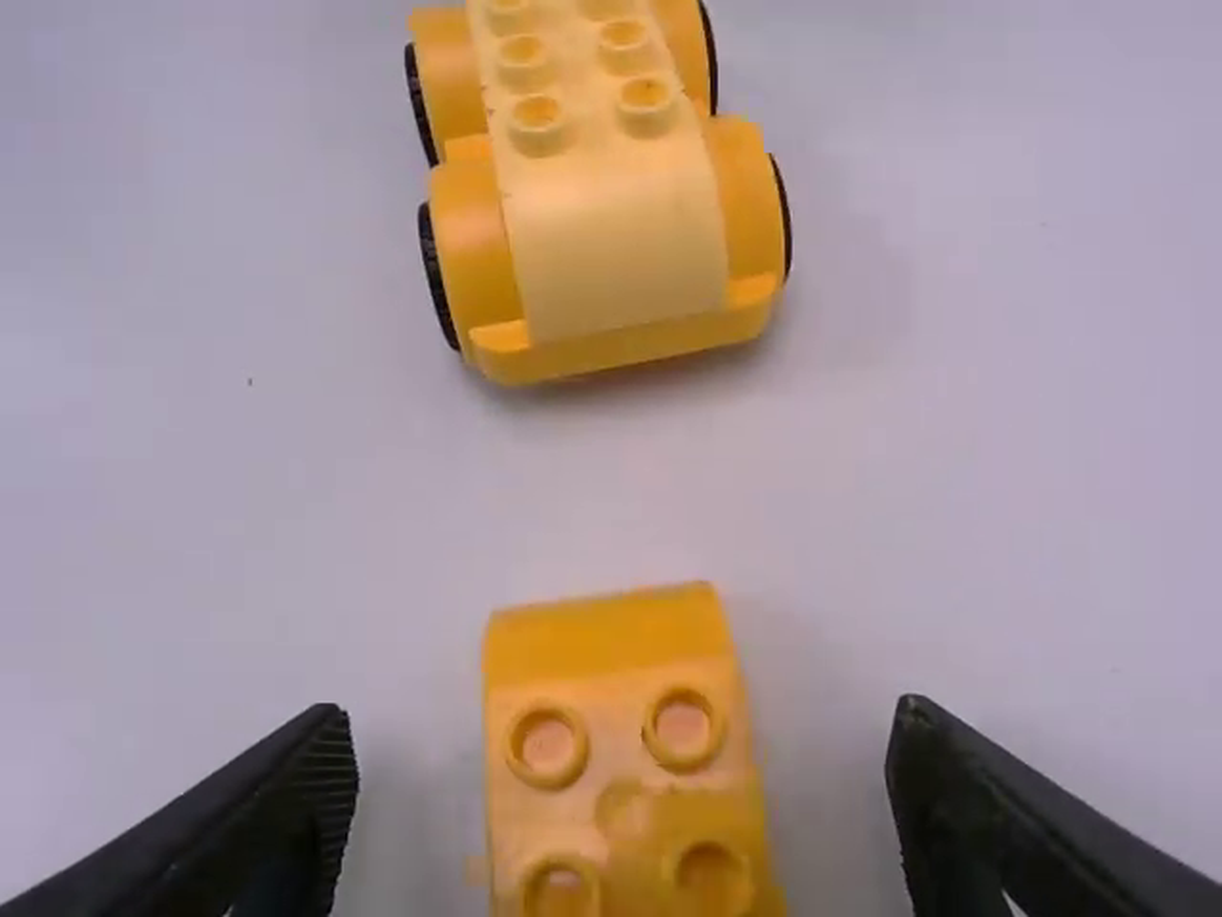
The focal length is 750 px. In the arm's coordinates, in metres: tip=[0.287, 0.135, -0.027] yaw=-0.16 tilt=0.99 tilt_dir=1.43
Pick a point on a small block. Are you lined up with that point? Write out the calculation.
Small block: at (619, 747)
Going straight down, the gripper lands at: (618, 742)
Gap right in the image ≈ 0.001 m
Gap up in the image ≈ -0.003 m
Image right, in the arm's axes = (cos(yaw), sin(yaw)) = (cos(-0.16), sin(-0.16)) = (0.987, -0.159)
Image up, in the arm's axes = (-sin(yaw), cos(yaw)) = (0.159, 0.987)
Move = gap right * image right + gap up * image up = 0.001 * (0.987, -0.159) + (-0.003) * (0.159, 0.987) = (0.001, -0.003) m
Target = tip + move = (0.287, 0.135) + (0.001, -0.003) = (0.288, 0.132) m
Length of the move = sqrt(0.001^2 + (-0.003)^2) = 0.003 m
Lined up (within 0.02 m)? 0.003 < 0.02, so yes
